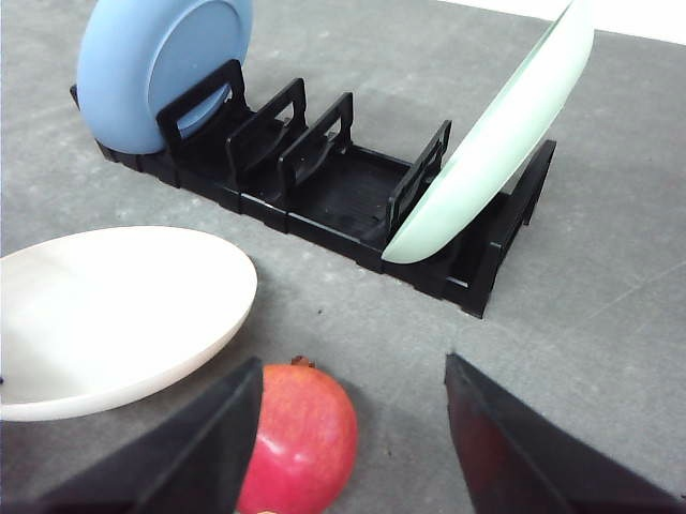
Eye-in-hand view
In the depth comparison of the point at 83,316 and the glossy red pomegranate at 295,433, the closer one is the glossy red pomegranate at 295,433.
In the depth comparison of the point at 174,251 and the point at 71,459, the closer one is the point at 71,459.
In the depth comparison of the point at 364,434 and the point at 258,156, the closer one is the point at 364,434.
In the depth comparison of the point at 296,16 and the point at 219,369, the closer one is the point at 219,369.
